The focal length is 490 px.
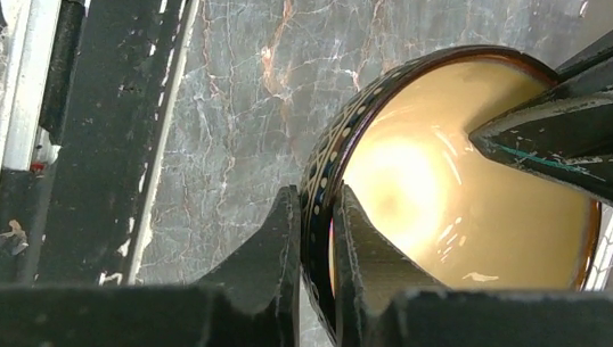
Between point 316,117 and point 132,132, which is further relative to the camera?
point 316,117

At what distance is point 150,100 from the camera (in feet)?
0.73

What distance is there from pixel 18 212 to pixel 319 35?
0.17 meters

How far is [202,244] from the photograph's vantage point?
270 mm

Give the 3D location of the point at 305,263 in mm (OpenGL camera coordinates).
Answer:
(0, -16, -89)

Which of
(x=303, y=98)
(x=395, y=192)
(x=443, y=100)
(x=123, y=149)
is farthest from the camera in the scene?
(x=303, y=98)

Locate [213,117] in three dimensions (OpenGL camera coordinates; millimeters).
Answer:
(-46, 28, -245)

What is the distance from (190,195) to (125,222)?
3.4 centimetres

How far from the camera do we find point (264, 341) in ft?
0.16

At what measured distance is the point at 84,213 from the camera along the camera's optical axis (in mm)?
222

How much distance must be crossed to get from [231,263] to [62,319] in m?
0.06

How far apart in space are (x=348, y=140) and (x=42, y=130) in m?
0.14

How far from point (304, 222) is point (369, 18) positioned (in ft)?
0.67

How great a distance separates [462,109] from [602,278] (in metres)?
0.56

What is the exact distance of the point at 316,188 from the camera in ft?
0.43

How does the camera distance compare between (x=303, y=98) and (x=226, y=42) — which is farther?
(x=303, y=98)

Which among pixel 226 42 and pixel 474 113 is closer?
pixel 474 113

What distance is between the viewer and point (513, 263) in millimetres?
187

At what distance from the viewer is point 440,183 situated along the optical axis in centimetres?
19.6

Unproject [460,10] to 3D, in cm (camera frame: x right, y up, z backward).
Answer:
(10.8, 11.3, -33.1)

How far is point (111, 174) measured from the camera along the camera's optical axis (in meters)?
0.22

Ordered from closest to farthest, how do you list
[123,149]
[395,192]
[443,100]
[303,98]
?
[443,100] < [395,192] < [123,149] < [303,98]

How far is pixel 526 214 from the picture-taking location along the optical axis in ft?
0.61
